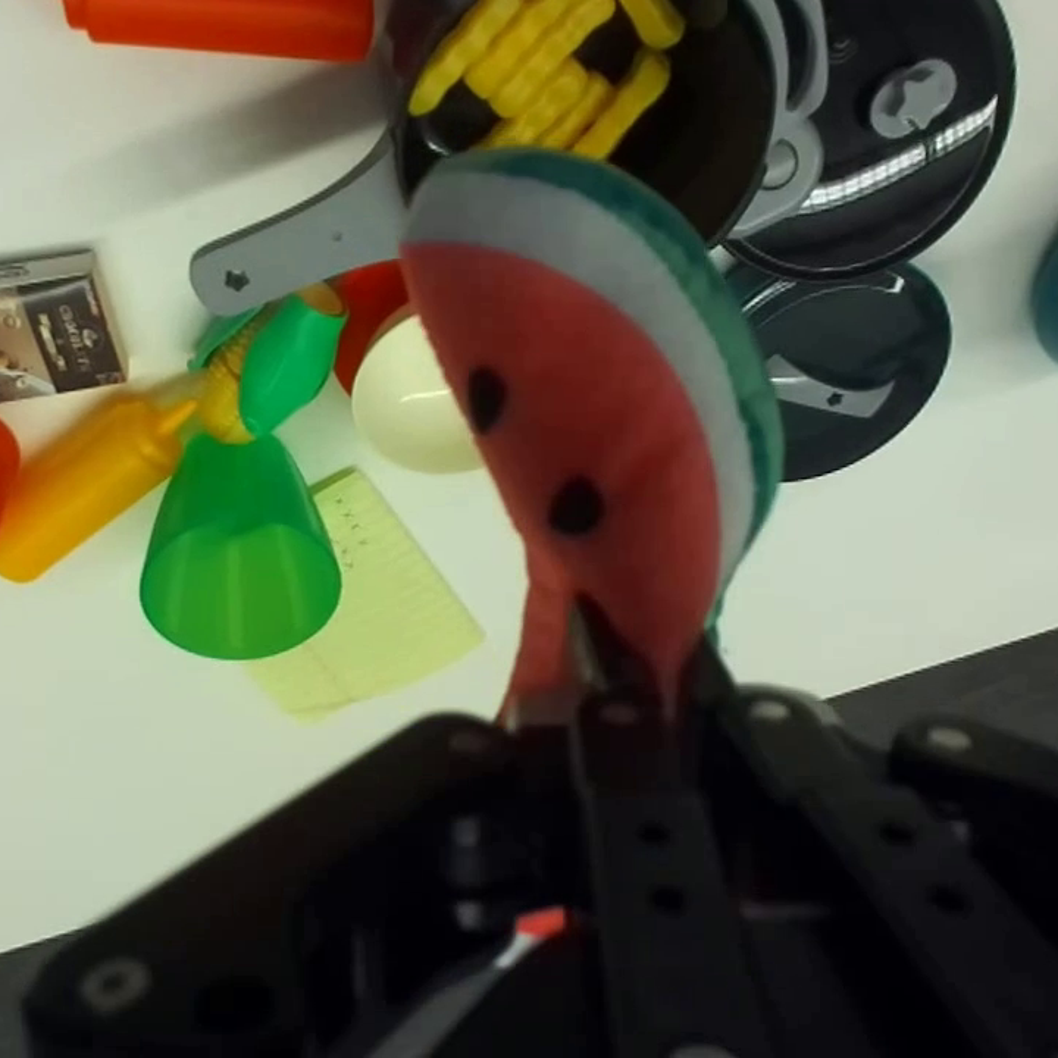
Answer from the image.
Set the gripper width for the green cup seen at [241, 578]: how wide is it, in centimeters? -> roughly 6.9 centimeters
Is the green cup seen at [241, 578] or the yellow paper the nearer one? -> It looks like the green cup is nearer.
